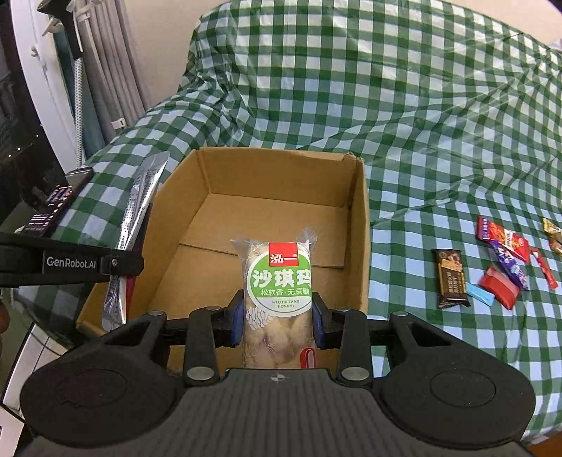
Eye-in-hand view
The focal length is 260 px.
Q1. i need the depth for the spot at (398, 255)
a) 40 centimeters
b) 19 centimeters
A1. a) 40 centimeters

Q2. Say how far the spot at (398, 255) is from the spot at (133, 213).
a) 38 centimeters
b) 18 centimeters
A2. a) 38 centimeters

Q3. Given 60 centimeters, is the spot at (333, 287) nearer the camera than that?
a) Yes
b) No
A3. a) Yes

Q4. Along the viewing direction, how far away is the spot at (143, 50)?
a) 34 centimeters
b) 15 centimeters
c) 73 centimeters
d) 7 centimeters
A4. c) 73 centimeters

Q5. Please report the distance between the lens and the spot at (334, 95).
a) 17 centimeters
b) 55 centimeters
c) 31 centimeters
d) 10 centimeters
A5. b) 55 centimeters

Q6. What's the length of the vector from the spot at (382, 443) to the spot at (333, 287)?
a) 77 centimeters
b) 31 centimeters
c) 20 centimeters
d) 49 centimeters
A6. b) 31 centimeters

